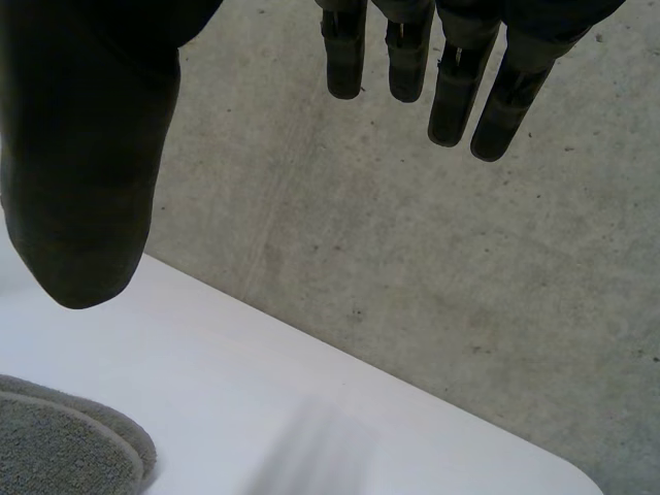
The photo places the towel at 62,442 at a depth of 30.5 cm.
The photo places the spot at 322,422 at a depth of 51.1 cm.
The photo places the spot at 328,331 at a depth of 72.3 cm.
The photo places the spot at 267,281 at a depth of 74.0 cm.
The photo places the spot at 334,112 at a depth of 66.7 cm.
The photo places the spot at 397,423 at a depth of 57.2 cm.
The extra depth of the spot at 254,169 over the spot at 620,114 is 15.5 cm.
